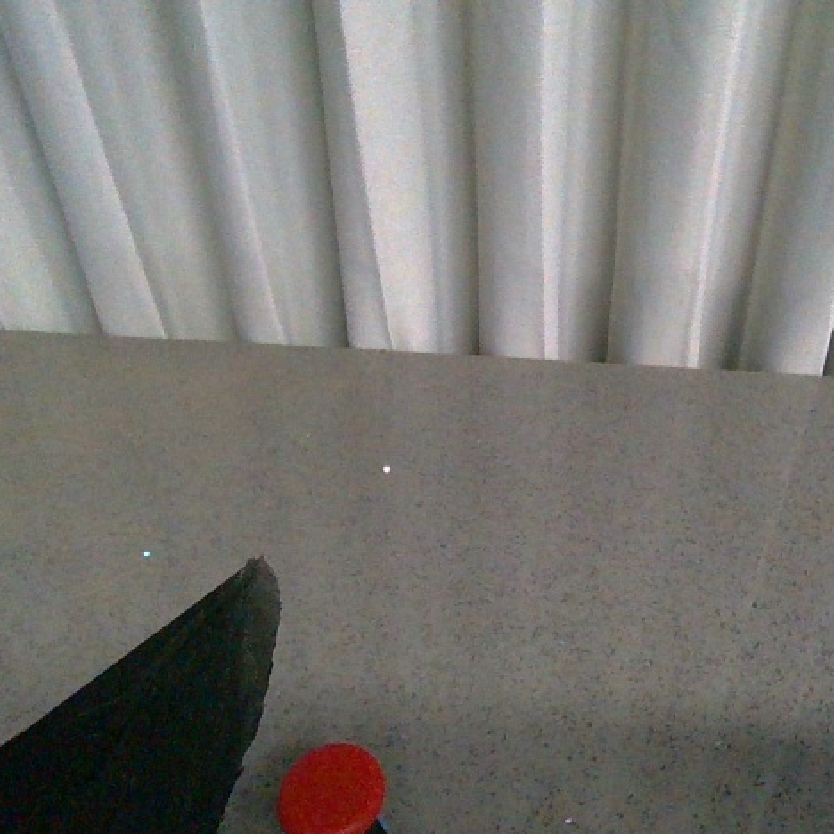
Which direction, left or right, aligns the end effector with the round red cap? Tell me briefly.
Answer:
Should be left.
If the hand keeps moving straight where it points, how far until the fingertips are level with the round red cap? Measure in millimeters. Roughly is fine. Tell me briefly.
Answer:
About 76 mm.
